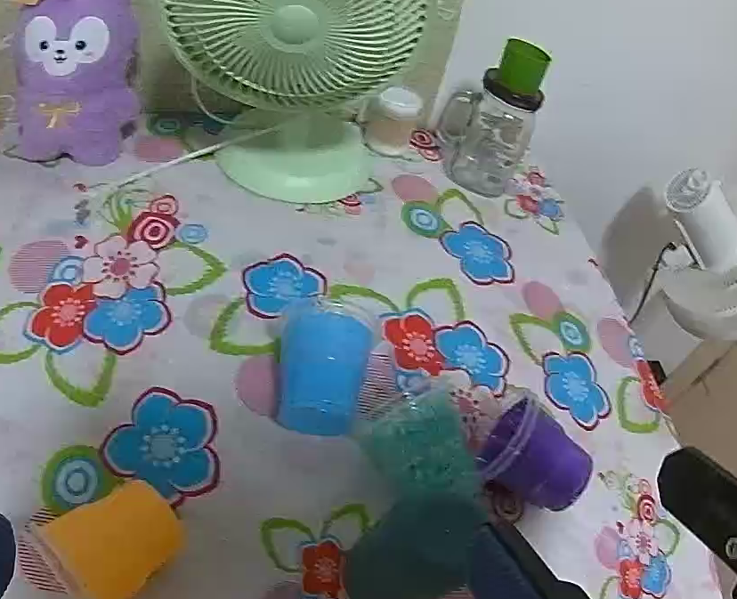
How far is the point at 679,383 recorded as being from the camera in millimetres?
1424

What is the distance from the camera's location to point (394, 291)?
0.511m

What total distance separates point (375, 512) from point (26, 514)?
0.805ft

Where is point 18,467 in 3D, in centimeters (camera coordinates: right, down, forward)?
(-24.1, 11.6, 31.1)

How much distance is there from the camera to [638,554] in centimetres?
40.1

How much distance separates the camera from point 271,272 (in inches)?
19.15

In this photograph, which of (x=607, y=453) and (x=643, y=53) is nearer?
(x=607, y=453)

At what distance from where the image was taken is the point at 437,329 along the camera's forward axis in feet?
1.621

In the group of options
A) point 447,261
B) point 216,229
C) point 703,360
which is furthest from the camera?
point 703,360

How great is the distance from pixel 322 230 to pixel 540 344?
24.2 cm

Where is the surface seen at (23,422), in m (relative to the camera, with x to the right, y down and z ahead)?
(-0.248, 0.088, 0.333)

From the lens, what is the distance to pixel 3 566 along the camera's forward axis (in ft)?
0.281

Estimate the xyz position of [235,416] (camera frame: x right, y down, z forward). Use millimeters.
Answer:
(-97, 86, 388)

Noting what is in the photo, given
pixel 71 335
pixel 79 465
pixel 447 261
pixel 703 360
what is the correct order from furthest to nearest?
pixel 703 360 → pixel 447 261 → pixel 71 335 → pixel 79 465

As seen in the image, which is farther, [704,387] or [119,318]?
[704,387]

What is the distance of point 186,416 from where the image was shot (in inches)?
14.84

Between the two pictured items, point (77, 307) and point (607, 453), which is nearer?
point (77, 307)

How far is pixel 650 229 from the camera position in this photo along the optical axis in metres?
1.009

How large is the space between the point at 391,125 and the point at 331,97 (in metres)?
0.182

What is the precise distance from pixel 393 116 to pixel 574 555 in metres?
0.489

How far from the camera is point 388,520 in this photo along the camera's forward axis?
0.266 metres

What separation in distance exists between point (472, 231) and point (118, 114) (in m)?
0.399

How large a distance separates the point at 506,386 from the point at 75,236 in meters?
0.419
